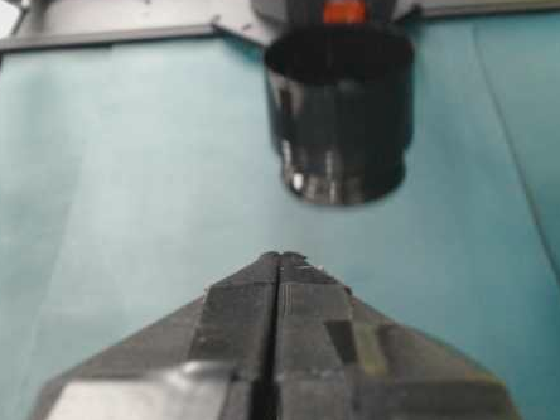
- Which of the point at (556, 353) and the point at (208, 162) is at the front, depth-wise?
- In the comparison between the point at (556, 353) and the point at (208, 162), the closer to the camera is the point at (556, 353).
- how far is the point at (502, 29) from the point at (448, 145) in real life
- The point at (448, 145) and the point at (502, 29) sit about 213 mm from each other.
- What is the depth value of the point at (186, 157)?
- The point at (186, 157) lies at roughly 656 mm from the camera.
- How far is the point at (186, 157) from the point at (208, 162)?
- From the point at (186, 157) to the point at (208, 162) it is 22 mm.
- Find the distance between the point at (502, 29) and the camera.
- In this image, the depth of the point at (502, 29) is roughly 781 mm.
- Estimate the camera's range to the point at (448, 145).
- In camera coordinates, the point at (448, 145) has a depth of 632 mm.
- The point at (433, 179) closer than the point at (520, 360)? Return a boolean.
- False
